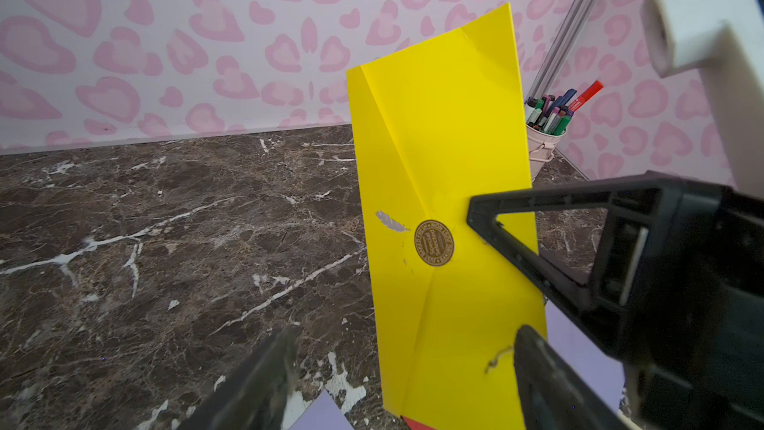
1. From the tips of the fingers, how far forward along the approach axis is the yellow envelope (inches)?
Around 3.4 inches.
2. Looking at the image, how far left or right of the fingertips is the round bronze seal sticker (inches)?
Right 0.6 inches.
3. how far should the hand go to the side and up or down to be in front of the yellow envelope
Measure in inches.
Right 0.7 inches, then up 2.1 inches.
